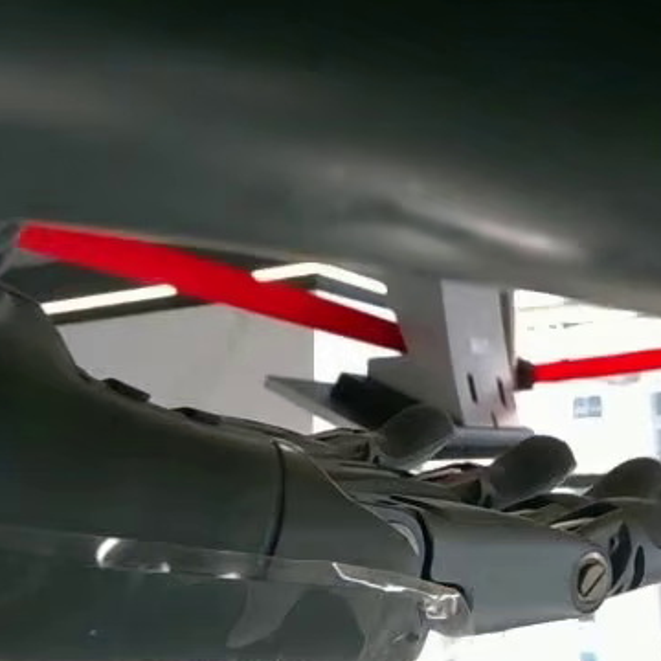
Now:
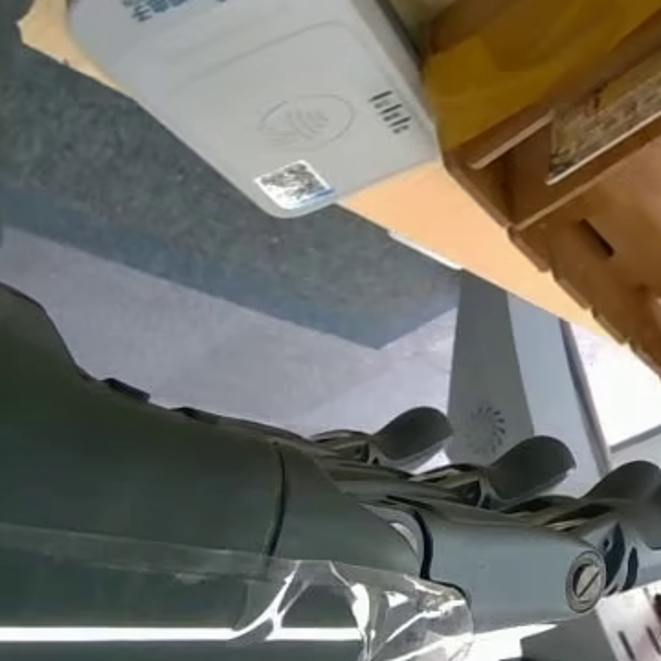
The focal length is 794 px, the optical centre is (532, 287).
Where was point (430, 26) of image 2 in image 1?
out of view
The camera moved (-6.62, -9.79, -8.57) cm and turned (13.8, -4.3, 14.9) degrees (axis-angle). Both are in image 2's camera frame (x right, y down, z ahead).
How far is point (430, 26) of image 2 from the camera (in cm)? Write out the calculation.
Same point in image 1: out of view, so can't triangulate
Estimated depth ≈ 28.6 cm
